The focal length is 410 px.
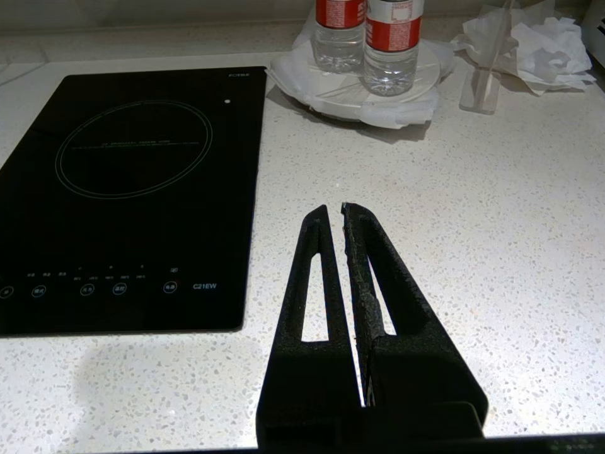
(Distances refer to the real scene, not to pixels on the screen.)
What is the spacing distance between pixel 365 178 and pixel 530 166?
18.3 cm

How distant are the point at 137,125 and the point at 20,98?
0.672ft

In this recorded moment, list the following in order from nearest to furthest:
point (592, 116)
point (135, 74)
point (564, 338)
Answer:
point (564, 338), point (592, 116), point (135, 74)

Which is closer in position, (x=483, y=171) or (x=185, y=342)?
(x=185, y=342)

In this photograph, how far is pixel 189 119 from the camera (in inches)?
20.34

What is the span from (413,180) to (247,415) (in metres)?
0.282

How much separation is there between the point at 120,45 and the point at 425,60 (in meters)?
0.447

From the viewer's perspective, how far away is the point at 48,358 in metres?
0.322

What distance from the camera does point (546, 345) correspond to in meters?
0.311

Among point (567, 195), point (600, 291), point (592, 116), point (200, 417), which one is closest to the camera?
point (200, 417)

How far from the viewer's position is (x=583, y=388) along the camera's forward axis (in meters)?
0.289

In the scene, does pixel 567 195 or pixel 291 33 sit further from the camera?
pixel 291 33

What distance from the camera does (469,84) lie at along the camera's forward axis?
0.541 metres

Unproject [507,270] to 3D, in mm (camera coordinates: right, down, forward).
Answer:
(182, 38, 356)

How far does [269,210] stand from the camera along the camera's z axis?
0.413 meters

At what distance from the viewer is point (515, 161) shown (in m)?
0.446

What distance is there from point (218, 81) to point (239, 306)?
360 millimetres

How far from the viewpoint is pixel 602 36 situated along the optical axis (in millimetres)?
520

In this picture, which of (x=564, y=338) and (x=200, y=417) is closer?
(x=200, y=417)

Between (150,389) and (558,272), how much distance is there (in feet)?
1.154

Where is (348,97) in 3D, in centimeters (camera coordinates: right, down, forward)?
(5.6, -15.6, 49.0)

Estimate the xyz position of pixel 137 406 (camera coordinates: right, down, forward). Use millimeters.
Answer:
(-120, 130, 296)

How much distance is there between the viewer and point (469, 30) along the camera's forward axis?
57.5 centimetres
